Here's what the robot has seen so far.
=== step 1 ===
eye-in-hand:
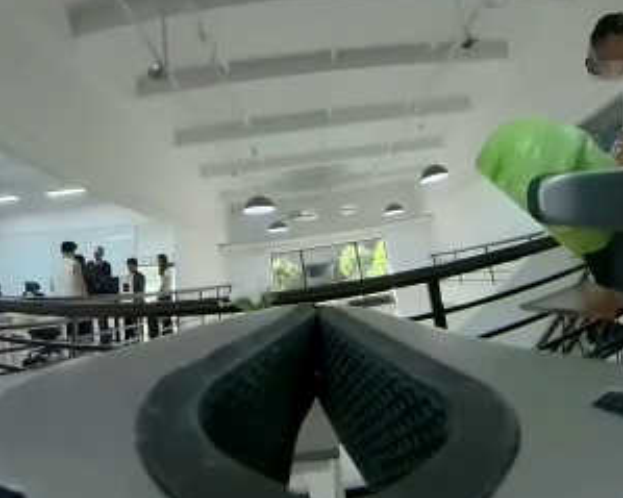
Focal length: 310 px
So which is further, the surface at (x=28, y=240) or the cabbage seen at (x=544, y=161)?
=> the surface at (x=28, y=240)
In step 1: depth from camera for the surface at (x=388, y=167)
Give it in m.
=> 7.00 m
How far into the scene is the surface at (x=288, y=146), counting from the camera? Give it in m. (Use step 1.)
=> 6.03 m
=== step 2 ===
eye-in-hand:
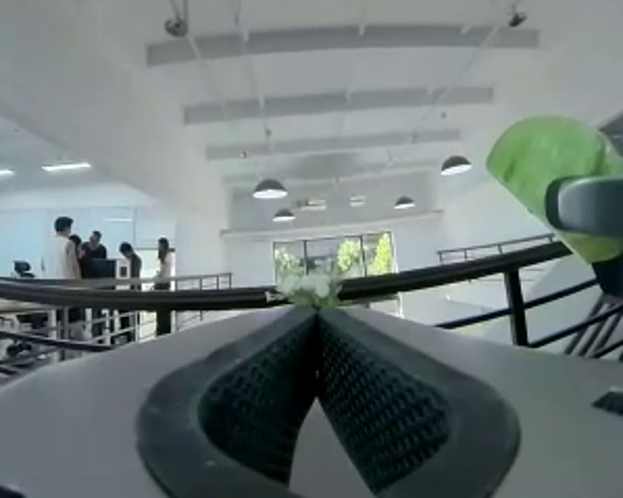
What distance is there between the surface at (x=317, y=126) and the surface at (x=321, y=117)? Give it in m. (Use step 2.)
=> 0.32 m
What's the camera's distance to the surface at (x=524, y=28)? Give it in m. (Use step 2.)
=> 3.09 m
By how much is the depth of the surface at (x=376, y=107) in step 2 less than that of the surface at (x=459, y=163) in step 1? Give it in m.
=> 1.62 m
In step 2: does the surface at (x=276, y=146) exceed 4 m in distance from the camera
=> yep
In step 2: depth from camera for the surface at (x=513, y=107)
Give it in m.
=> 4.53 m
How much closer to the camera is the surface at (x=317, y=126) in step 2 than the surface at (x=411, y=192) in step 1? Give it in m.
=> 1.89 m
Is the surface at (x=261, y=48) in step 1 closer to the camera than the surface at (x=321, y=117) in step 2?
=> yep
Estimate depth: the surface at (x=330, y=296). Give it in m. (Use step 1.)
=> 1.55 m
